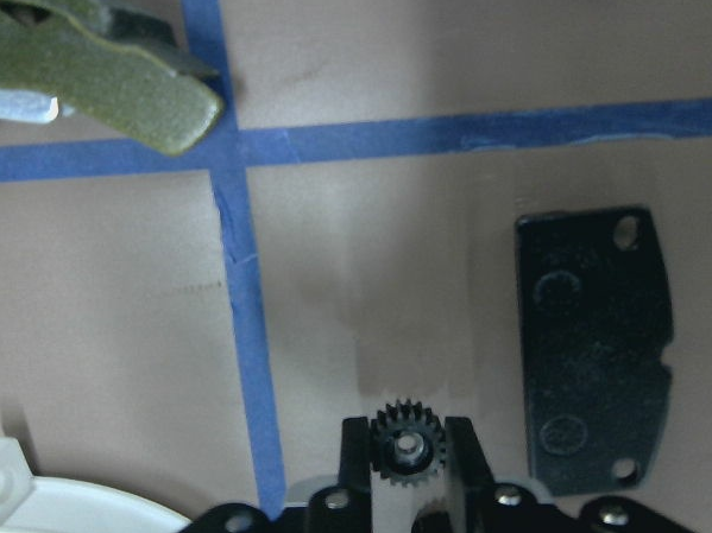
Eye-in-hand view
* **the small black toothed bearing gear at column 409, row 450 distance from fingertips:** 1 cm.
